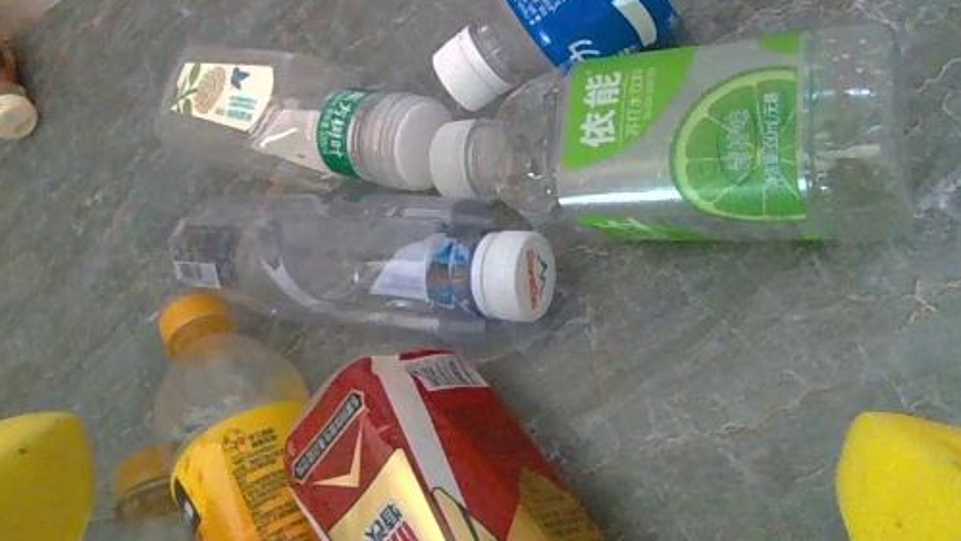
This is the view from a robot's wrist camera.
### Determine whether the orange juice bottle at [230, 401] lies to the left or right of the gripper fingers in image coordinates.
Left.

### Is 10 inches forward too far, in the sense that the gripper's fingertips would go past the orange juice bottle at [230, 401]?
Yes.

